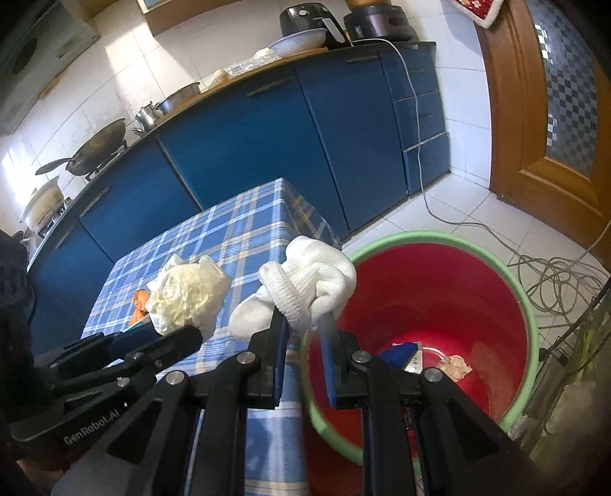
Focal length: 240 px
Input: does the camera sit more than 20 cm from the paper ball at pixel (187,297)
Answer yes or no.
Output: No.
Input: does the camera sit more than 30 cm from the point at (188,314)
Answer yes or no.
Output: No.
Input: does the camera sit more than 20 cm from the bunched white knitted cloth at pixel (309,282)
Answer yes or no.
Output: No.
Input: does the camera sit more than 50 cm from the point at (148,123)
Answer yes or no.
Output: Yes.
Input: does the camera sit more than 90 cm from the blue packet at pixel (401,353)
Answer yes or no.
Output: No.
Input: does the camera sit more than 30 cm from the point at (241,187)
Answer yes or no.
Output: Yes.
